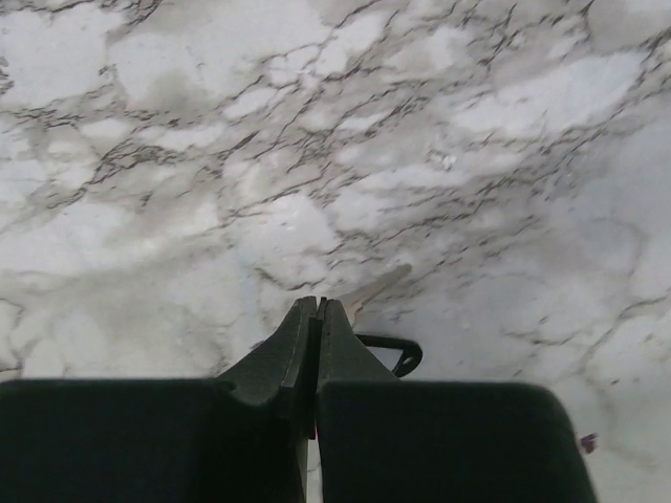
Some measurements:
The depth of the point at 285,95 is 6.8 inches.
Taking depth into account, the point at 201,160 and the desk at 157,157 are 0.8 inches apart.
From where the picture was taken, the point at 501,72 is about 6.5 inches away.
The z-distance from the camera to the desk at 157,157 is 7.1 inches.
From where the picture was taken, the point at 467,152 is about 6.7 inches away.
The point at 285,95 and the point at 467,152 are 3.2 inches apart.
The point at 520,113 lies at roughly 6.6 inches from the camera.
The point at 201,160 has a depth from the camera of 7.1 inches.
